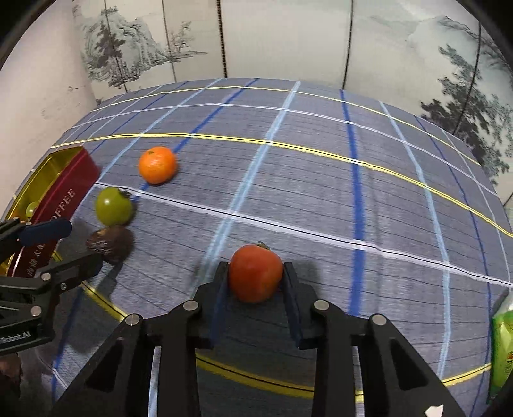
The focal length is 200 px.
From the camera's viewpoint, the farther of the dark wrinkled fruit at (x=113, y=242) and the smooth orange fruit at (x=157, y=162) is the smooth orange fruit.
